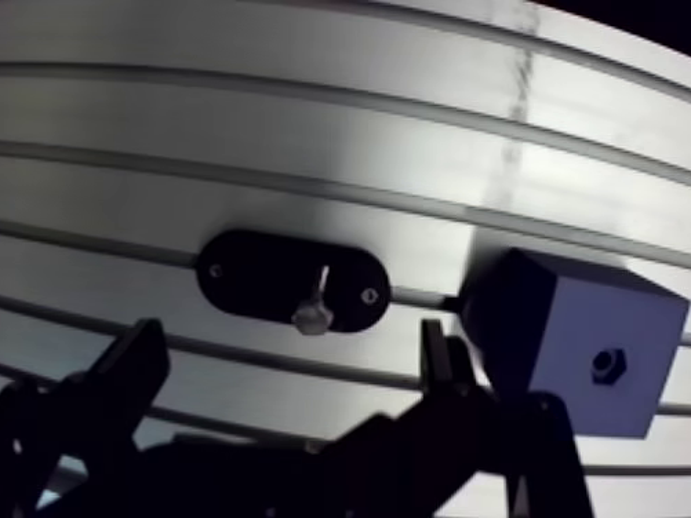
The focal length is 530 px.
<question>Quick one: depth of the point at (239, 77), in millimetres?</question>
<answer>approx. 270 mm</answer>
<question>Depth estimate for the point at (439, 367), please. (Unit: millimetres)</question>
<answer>approx. 134 mm</answer>
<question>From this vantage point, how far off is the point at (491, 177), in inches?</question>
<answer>approx. 10.6 in</answer>
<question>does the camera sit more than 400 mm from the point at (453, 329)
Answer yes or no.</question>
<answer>no</answer>
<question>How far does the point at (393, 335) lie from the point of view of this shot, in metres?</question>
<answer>approx. 0.290 m</answer>
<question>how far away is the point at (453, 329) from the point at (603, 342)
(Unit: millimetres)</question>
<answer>approx. 93 mm</answer>
